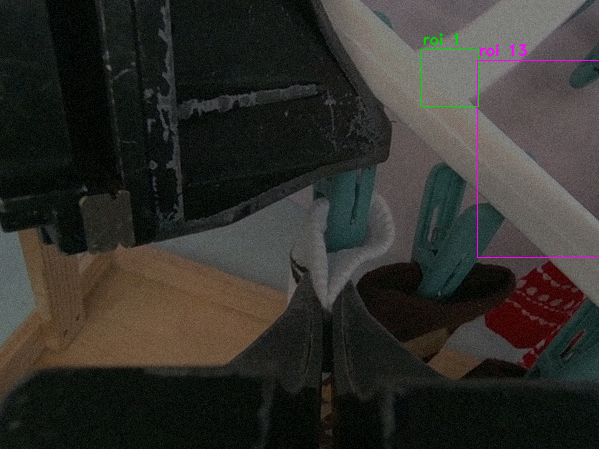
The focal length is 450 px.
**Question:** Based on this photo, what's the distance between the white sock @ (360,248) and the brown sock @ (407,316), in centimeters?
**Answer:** That's roughly 3.2 cm.

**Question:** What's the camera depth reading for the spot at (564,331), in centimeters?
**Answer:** The spot at (564,331) sits about 15.6 cm away.

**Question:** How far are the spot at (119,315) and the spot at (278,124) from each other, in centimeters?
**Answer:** Close to 49.6 cm.

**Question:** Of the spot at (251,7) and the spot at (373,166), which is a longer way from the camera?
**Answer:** That would be the spot at (373,166).

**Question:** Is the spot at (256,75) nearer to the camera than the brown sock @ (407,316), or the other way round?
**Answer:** Pretty sure it's the spot at (256,75).

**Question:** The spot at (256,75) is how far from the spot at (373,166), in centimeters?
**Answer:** roughly 5.3 cm

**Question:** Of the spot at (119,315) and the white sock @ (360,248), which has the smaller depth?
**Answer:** Should be the white sock @ (360,248).

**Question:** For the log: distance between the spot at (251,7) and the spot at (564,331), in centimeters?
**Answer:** I'd say 15.0 cm.

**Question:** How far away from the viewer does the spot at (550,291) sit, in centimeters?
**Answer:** Depth: 44.0 cm.

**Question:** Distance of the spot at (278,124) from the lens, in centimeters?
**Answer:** Depth: 10.4 cm.

